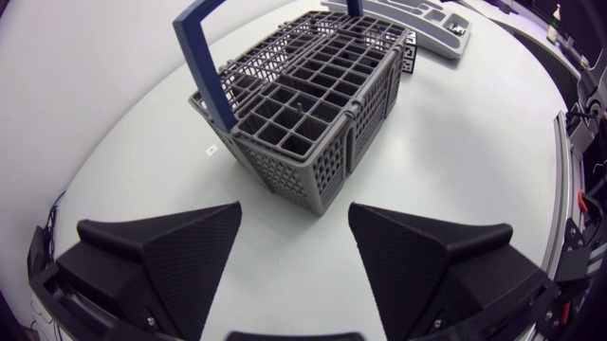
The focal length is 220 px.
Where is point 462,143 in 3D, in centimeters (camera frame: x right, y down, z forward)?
(23.2, -1.5, 23.1)

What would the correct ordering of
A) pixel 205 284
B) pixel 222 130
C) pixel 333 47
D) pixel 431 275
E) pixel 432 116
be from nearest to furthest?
pixel 431 275
pixel 205 284
pixel 222 130
pixel 333 47
pixel 432 116

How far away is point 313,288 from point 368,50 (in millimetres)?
238

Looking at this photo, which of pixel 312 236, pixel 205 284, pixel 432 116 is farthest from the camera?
pixel 432 116

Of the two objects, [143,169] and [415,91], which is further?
[143,169]

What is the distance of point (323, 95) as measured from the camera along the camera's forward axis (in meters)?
0.16

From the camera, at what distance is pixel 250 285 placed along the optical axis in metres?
0.20

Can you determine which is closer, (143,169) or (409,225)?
(409,225)

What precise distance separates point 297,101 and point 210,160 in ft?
0.64

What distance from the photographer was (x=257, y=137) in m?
0.14

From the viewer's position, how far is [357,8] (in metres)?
0.21

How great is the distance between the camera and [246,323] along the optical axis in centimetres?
17.1

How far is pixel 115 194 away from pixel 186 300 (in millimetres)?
407

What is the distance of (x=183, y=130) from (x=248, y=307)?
1.012 ft

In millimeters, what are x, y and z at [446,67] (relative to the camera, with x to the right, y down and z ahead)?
(295, -169, 317)

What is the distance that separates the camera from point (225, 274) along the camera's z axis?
20.6 centimetres

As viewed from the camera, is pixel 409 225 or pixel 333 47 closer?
pixel 409 225

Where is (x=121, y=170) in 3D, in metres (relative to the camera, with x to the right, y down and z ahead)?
(-0.357, 0.032, 0.339)

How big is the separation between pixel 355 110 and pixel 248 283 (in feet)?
0.66

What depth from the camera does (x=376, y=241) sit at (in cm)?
7.7

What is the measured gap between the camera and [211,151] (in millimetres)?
310

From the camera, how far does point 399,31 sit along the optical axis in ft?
0.64

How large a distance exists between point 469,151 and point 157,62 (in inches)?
28.19
